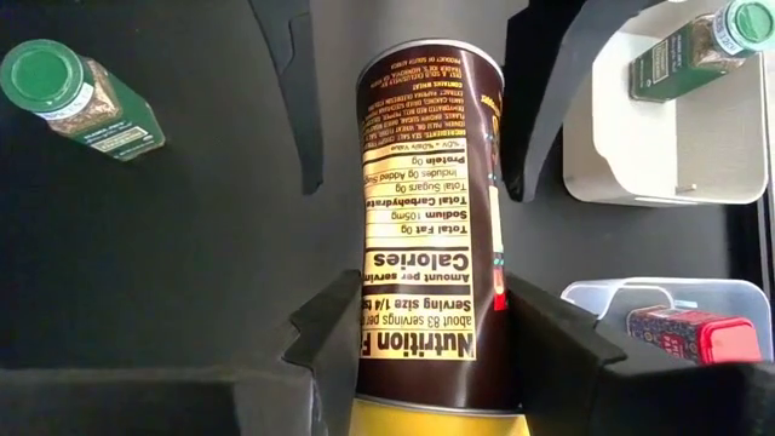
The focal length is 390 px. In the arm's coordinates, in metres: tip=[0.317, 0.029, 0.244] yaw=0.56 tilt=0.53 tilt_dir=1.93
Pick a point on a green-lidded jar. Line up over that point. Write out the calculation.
Green-lidded jar: at (57, 84)
Going straight down, the gripper lands at: (433, 285)
Gap right in the image ≈ -0.199 m
Gap up in the image ≈ 0.116 m
Image right, in the arm's axes = (cos(yaw), sin(yaw)) = (cos(0.56), sin(0.56)) = (0.847, 0.531)
Image up, in the arm's axes = (-sin(yaw), cos(yaw)) = (-0.531, 0.847)
Move = gap right × image right + gap up × image up = -0.199 × (0.847, 0.531) + 0.116 × (-0.531, 0.847) = (-0.230, -0.007) m
Target = tip + move = (0.317, 0.029) + (-0.230, -0.007) = (0.087, 0.022) m
Distance to move = √((-0.230)² + (-0.007)²) = 0.230 m
Lined up before moving (within 0.02 m)? 0.230 ≥ 0.02, so no
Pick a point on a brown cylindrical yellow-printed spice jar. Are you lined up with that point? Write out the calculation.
Brown cylindrical yellow-printed spice jar: at (437, 344)
Going straight down, the gripper lands at: (433, 285)
Gap right in the image ≈ -0.003 m
Gap up in the image ≈ -0.012 m
Image right, in the arm's axes = (cos(yaw), sin(yaw)) = (cos(0.56), sin(0.56)) = (0.847, 0.531)
Image up, in the arm's axes = (-sin(yaw), cos(yaw)) = (-0.531, 0.847)
Move = gap right × image right + gap up × image up = -0.003 × (0.847, 0.531) + (-0.012) × (-0.531, 0.847) = (0.004, -0.012) m
Target = tip + move = (0.317, 0.029) + (0.004, -0.012) = (0.321, 0.017) m
Distance to move = √(0.004² + (-0.012)²) = 0.013 m
Lined up (within 0.02 m)? 0.013 < 0.02, so yes
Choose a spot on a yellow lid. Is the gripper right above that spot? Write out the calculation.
Yellow lid: at (378, 419)
Going straight down, the gripper lands at: (433, 285)
Gap right in the image ≈ -0.016 m
Gap up in the image ≈ -0.029 m
Image right, in the arm's axes = (cos(yaw), sin(yaw)) = (cos(0.56), sin(0.56)) = (0.847, 0.531)
Image up, in the arm's axes = (-sin(yaw), cos(yaw)) = (-0.531, 0.847)
Move = gap right × image right + gap up × image up = -0.016 × (0.847, 0.531) + (-0.029) × (-0.531, 0.847) = (0.002, -0.033) m
Target = tip + move = (0.317, 0.029) + (0.002, -0.033) = (0.319, -0.004) m
Distance to move = √(0.002² + (-0.033)²) = 0.033 m
Lined up (within 0.02 m)? 0.033 ≥ 0.02, so no
